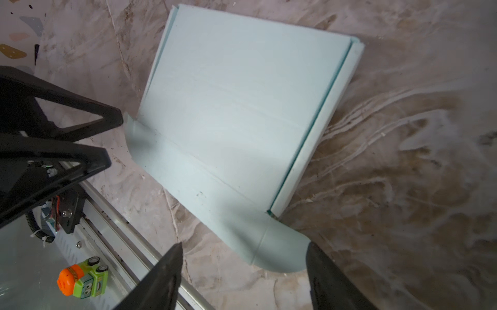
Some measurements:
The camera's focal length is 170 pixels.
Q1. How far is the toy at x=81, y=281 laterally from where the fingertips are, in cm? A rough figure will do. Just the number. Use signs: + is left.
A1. 19

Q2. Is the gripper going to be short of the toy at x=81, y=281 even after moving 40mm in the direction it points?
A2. yes

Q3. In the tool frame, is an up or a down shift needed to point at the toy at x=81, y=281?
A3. down

